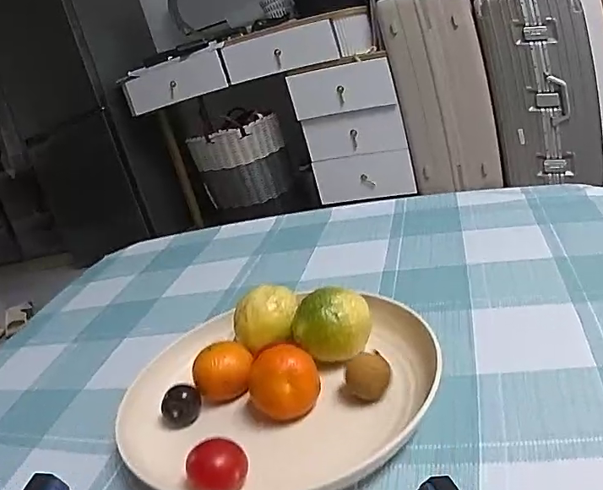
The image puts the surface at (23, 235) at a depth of 2.71 metres.
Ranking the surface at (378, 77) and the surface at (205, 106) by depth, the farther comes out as the surface at (205, 106).
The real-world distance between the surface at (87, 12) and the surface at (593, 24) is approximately 2.16 metres.
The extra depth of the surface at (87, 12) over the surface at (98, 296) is 1.37 metres.
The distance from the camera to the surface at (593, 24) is 1.86 metres.
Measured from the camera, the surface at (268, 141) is 2.05 metres away.
